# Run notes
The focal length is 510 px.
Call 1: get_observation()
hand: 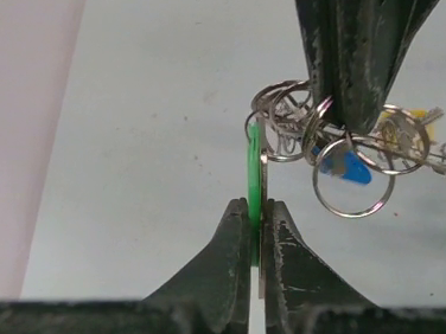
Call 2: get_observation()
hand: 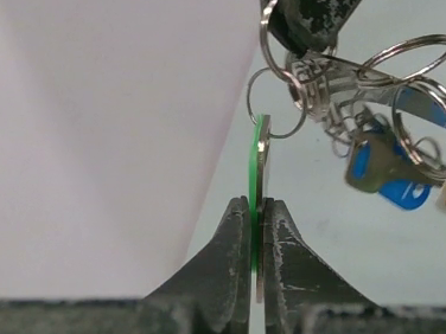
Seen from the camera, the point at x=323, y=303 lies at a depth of 0.08m.
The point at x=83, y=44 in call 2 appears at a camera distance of 0.71m.
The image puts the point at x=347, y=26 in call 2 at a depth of 0.68m.
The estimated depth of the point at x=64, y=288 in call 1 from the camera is 0.65m.
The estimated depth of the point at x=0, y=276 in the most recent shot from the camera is 0.66m.
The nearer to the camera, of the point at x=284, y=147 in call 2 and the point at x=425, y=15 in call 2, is the point at x=425, y=15 in call 2.
